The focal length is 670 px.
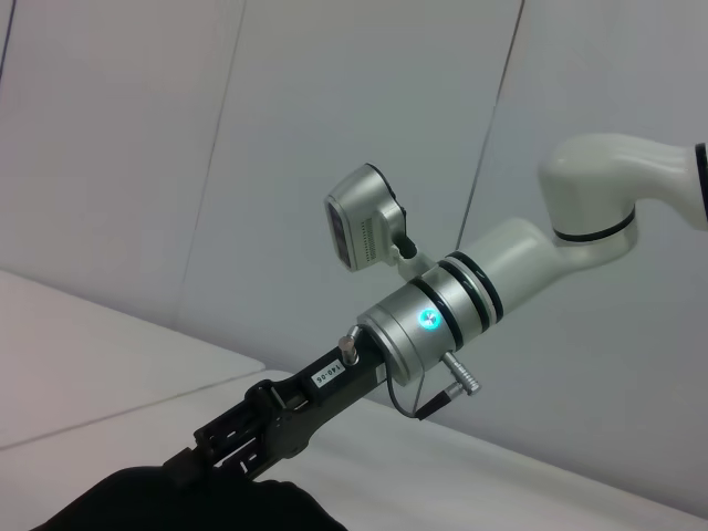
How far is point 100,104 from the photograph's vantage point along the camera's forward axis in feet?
3.155

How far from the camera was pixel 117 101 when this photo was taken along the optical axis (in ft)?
3.126

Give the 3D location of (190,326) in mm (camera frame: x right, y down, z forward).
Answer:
(-216, 80, 939)

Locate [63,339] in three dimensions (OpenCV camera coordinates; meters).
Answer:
(-0.319, 0.079, 0.769)

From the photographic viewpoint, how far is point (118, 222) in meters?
0.964

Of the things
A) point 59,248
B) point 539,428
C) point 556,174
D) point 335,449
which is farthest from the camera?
point 59,248

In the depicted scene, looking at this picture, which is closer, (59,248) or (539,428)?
(539,428)

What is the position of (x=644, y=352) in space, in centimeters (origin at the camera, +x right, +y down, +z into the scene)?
(33.1, 9.2, 75.5)

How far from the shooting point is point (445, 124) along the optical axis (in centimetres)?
81.7

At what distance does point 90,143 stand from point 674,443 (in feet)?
2.772

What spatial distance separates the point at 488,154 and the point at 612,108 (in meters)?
0.141

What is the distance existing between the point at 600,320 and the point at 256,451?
48.5 centimetres

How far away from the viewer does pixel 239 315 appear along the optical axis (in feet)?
3.005

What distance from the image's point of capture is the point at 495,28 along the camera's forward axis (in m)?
0.792

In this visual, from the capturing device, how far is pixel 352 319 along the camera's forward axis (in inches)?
34.11

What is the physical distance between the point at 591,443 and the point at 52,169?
0.815 meters

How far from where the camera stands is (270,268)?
0.899 meters

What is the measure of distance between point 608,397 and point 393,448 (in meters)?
0.265

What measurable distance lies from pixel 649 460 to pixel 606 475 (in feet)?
0.161

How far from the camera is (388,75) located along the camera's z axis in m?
0.835

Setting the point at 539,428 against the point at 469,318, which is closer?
the point at 469,318

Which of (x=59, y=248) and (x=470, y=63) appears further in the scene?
(x=59, y=248)

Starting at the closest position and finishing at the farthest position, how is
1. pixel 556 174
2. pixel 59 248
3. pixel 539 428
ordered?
pixel 556 174, pixel 539 428, pixel 59 248
